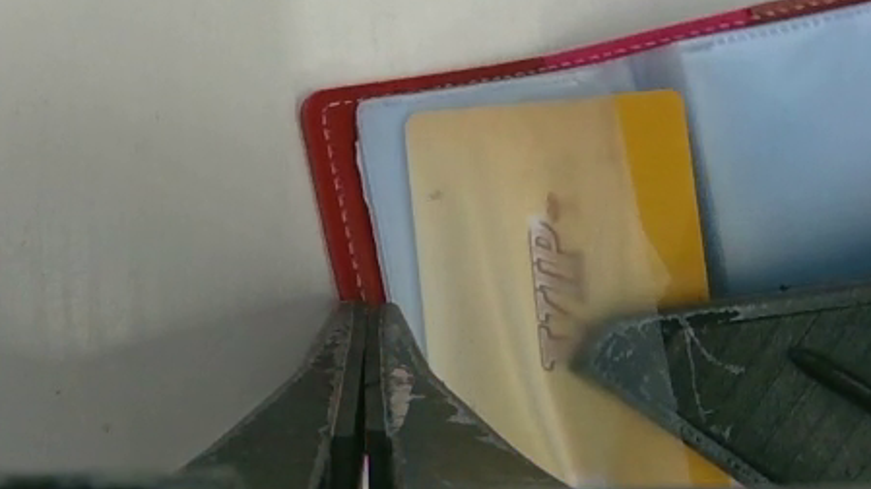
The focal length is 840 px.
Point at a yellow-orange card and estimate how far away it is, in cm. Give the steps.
Position in the image: (559, 245)
Edges: (424, 313), (704, 285)
Apparent size = sqrt((704 - 424)^2 + (313 - 285)^2) = 281 px
Physical size ≈ 5.4 cm
Depth = focal length * physical size / apparent size = 840 * 5.4 / 281 = 16.1 cm
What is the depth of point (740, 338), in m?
0.146
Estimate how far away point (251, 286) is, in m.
0.140
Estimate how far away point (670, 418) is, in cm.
14.9
